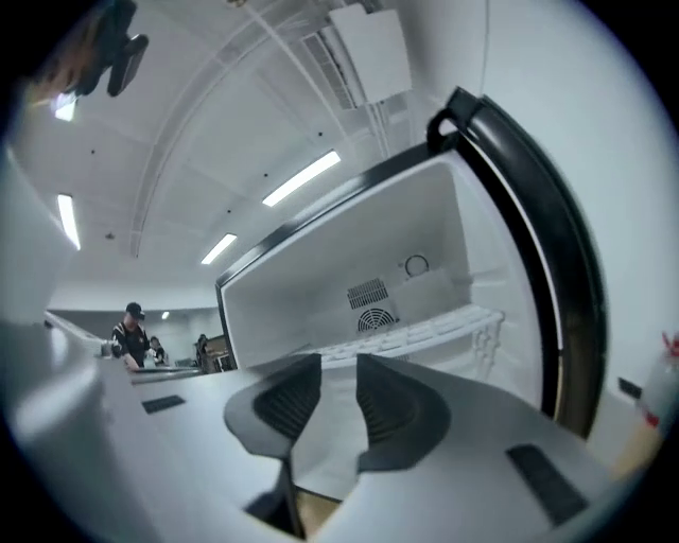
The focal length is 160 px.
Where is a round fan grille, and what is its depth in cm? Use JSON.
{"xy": [376, 317], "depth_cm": 32.5}
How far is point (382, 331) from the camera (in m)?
0.32
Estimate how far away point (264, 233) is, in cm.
339.3
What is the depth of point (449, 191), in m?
0.13
